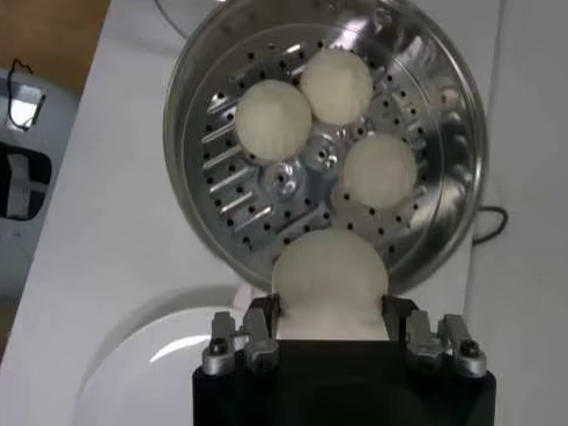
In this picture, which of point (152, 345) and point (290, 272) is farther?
point (152, 345)

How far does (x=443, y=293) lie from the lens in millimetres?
549

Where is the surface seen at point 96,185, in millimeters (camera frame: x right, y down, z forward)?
(-240, -35, 506)

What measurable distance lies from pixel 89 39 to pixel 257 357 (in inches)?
56.82

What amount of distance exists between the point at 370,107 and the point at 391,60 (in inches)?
2.32

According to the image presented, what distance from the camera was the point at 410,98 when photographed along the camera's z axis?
42.2 cm

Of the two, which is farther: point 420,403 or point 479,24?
point 479,24

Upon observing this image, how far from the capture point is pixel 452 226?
1.164 feet

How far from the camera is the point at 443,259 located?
0.33 metres

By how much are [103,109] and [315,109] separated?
30.3 cm

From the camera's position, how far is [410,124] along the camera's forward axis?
1.381ft

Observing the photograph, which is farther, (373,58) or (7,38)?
(7,38)

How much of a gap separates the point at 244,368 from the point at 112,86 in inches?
19.24

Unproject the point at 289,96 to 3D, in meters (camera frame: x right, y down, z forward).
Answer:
(0.006, -0.111, 0.363)

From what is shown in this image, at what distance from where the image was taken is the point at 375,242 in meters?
0.40

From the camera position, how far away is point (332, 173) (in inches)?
15.77

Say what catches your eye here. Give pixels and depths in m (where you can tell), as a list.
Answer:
- steamer [199, 80]
- held baozi [327, 281]: 0.228 m

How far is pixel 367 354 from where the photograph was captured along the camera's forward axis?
0.505 feet
